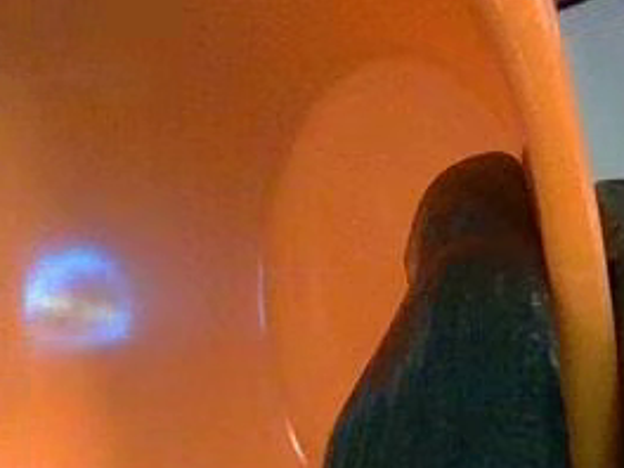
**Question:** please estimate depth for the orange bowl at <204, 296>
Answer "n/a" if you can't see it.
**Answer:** 20.9 centimeters

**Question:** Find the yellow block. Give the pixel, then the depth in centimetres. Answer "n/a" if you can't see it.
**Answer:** n/a

